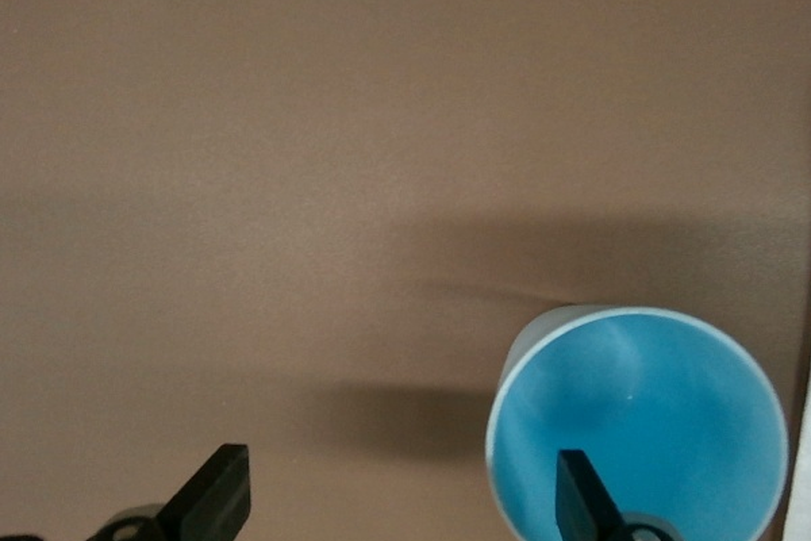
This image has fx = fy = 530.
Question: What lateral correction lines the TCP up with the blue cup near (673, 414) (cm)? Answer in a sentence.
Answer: Seen from the wrist camera, the blue cup near (673, 414) is offset from the fingertips by 9.7 cm right.

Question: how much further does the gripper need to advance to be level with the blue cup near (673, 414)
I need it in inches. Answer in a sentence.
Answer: The forward offset of the blue cup near (673, 414) from the gripper's fingertips along the gripper's pointing direction is 1.1 in.

